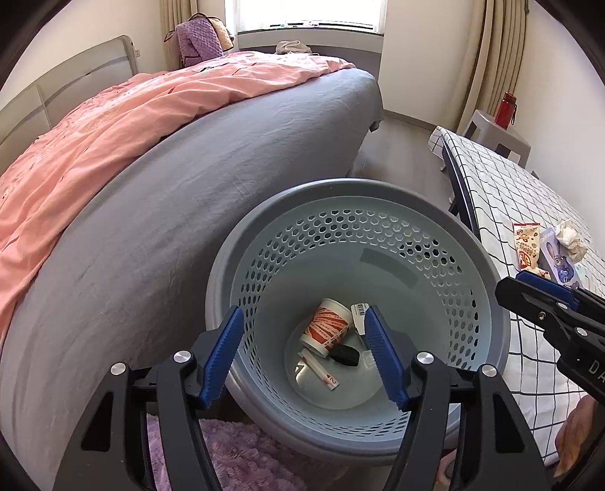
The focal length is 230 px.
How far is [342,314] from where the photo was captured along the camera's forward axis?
1.165 feet

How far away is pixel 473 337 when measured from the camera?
173 mm

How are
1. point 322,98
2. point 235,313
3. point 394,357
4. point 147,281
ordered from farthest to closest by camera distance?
point 322,98
point 147,281
point 235,313
point 394,357

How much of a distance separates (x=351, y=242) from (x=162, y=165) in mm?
266

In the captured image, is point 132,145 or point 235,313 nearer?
point 235,313

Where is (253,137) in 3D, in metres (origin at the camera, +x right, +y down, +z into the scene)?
(-0.070, -0.170, 0.292)

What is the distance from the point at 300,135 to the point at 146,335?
348mm

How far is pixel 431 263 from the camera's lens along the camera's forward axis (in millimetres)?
256

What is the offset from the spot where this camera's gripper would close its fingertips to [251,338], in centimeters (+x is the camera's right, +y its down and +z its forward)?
(-5.0, 4.4, 8.4)

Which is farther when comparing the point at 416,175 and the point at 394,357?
the point at 416,175

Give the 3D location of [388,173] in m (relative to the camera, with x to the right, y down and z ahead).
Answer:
(0.465, -0.459, 1.152)

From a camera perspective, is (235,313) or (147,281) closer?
(235,313)

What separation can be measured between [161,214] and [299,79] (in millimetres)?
495

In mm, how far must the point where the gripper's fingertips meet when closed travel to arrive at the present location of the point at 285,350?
244

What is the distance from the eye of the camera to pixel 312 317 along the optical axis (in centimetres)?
37.5

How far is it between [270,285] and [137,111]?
344mm

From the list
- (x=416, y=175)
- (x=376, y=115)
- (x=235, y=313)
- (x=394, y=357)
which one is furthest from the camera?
(x=416, y=175)

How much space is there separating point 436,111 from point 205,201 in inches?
80.66

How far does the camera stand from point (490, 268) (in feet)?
0.57

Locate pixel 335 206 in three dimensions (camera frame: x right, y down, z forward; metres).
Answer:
(0.038, -0.059, 0.262)

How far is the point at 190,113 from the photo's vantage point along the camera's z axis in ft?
0.98

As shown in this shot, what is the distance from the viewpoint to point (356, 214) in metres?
0.27

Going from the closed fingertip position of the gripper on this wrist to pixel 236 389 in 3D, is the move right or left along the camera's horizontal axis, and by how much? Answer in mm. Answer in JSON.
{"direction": "left", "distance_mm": 40}

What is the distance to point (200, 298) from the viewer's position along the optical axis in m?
0.21

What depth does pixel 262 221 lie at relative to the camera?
0.22m

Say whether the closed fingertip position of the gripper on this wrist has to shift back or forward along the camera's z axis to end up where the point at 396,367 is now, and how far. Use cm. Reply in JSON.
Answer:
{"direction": "back", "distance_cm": 5.6}

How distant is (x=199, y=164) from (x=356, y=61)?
2.31m
